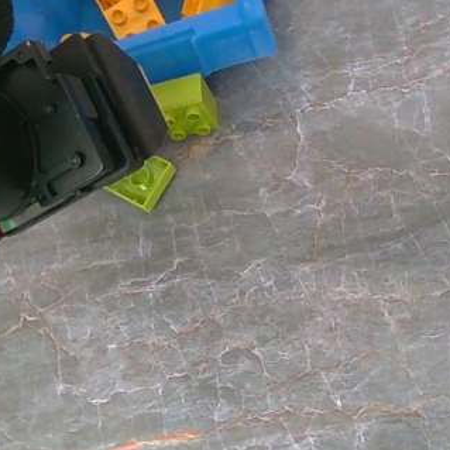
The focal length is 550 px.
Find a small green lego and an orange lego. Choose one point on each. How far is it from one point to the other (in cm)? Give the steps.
Small green lego: pixel (146, 185), depth ~ 33.0 cm
Orange lego: pixel (127, 4), depth ~ 34.5 cm
Gap in the image plane ~ 11.6 cm
Depth gap = 34.5 - 33.0 = 1.5 cm
Total distance = sqrt(gap in the image plane**2 + depth gap**2) = sqrt(11.6**2 + 1.5**2) = 11.7 cm
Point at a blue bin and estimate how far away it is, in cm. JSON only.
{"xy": [55, 4], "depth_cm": 36.5}
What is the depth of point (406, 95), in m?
0.31
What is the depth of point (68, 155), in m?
0.22
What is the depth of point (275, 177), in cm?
31.7
